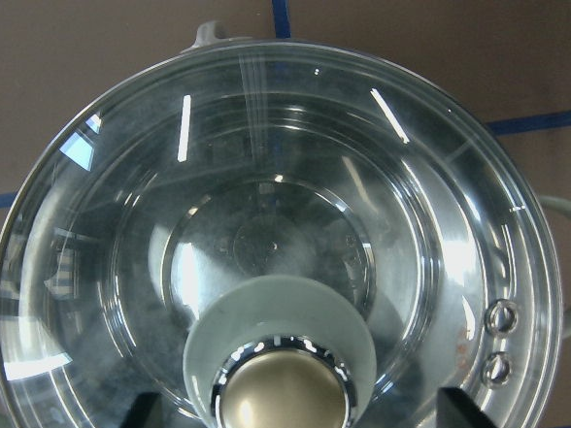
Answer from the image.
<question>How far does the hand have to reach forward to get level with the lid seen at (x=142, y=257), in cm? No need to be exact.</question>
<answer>roughly 11 cm</answer>
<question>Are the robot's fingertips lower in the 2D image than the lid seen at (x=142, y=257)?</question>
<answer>yes</answer>
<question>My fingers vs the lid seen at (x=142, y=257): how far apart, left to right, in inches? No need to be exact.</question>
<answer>3 in left</answer>
